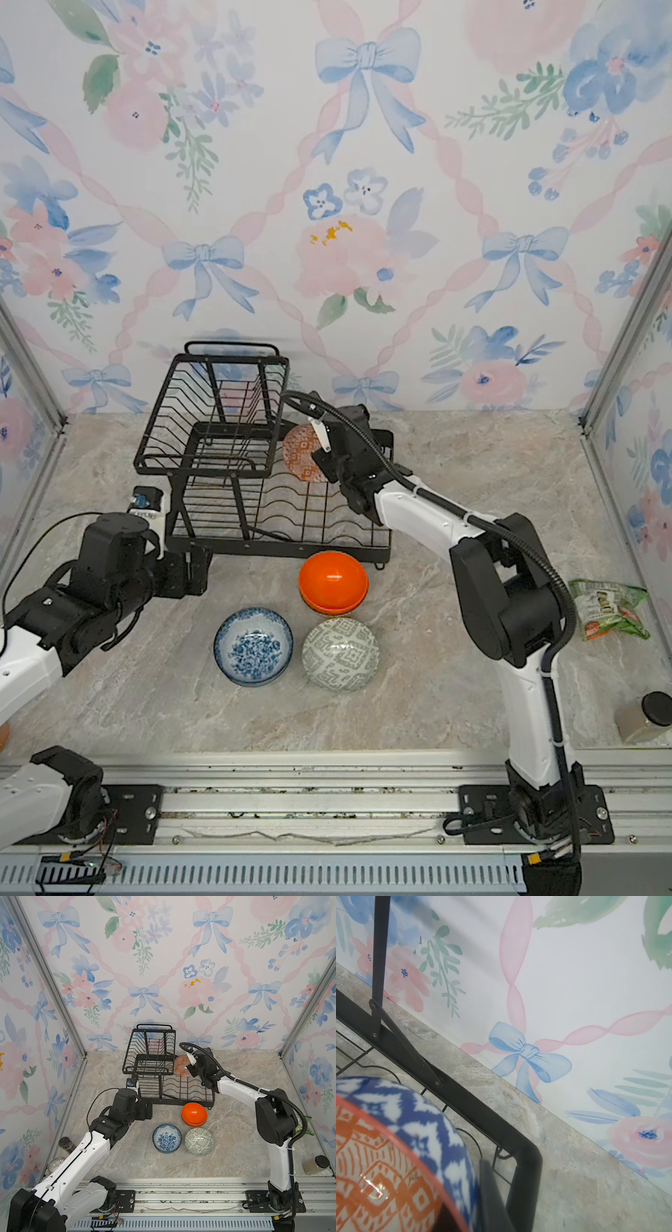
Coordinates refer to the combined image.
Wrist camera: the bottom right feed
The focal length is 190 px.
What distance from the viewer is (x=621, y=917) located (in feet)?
0.684

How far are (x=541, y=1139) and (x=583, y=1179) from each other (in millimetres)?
94

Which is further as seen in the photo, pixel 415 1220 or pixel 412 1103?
pixel 415 1220

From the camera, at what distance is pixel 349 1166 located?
0.337ft

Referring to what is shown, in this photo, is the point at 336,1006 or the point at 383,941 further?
the point at 336,1006

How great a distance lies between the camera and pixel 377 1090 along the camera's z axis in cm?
6.1

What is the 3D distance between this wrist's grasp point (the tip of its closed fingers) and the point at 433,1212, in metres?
0.038

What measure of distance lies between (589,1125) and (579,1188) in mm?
110

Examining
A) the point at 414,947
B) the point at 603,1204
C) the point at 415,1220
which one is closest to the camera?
the point at 415,1220

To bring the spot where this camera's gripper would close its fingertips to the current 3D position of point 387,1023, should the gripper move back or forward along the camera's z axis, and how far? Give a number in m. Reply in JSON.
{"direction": "forward", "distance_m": 0.093}

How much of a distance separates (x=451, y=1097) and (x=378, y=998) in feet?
0.453

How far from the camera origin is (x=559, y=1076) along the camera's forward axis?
346 mm

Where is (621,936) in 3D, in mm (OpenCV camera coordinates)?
(117, -123, 217)

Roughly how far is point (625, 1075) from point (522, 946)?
0.755 ft

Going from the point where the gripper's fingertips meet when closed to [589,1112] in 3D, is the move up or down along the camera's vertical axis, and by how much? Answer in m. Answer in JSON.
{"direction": "down", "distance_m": 0.033}

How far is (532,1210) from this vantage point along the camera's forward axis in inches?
7.83

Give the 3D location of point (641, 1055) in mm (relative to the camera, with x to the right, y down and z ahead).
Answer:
(182, -11, 291)

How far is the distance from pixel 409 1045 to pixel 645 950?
26.7 cm

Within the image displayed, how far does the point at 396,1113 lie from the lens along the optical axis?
0.188ft

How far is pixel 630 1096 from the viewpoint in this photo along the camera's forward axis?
0.336 m

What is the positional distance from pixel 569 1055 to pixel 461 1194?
0.286m

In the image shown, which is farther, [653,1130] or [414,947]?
[653,1130]

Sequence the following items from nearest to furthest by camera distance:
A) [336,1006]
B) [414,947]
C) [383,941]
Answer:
[383,941], [336,1006], [414,947]

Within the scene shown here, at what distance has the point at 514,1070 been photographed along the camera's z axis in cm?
36.0

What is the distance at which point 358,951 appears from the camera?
0.915 feet

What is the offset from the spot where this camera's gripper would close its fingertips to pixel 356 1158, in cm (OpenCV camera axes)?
(-7.6, 0.6, 1.2)

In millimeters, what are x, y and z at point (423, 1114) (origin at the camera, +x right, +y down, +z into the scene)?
(-30, 17, 65)
